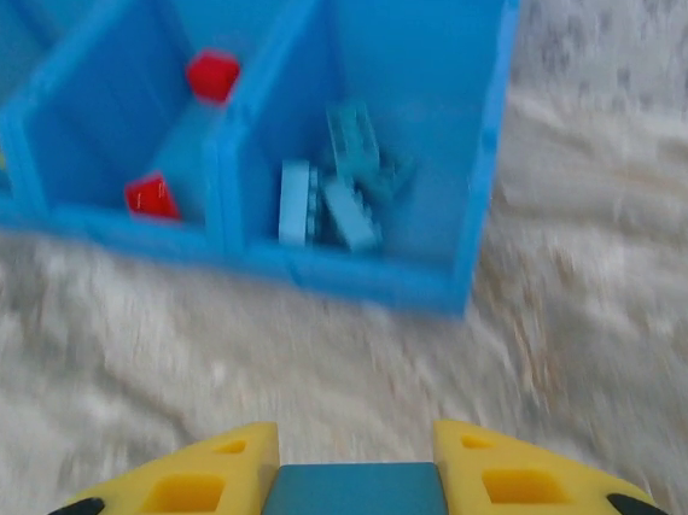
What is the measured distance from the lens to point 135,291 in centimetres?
36.0

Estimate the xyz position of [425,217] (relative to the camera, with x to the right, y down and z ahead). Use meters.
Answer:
(0.062, -0.030, 0.360)

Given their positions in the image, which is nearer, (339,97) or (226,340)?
(226,340)

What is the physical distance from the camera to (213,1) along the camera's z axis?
1.343 ft

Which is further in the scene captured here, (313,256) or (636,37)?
(636,37)

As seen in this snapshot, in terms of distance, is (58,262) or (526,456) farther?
(58,262)

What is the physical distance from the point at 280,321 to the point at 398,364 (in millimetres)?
88

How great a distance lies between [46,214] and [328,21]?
255mm

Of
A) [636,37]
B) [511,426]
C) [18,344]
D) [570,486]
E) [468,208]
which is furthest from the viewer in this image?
[636,37]

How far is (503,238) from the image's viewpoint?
0.35m

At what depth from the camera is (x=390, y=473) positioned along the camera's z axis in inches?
2.99

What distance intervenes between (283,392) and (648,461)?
0.22 m

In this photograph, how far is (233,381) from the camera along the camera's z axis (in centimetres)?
31.2

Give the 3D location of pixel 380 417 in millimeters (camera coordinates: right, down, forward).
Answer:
(23, 99, 289)

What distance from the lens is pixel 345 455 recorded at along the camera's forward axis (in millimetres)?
280

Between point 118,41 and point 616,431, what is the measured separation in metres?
0.44

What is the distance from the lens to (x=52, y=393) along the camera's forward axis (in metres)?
0.32

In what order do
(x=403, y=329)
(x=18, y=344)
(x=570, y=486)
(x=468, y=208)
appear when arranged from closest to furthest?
(x=570, y=486) → (x=468, y=208) → (x=403, y=329) → (x=18, y=344)

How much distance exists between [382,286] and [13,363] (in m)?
0.27

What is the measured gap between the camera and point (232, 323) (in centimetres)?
33.6

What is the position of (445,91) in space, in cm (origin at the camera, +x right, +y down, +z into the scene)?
(8.8, -14.4, 40.9)

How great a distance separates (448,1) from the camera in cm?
35.2

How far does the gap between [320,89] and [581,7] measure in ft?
0.72
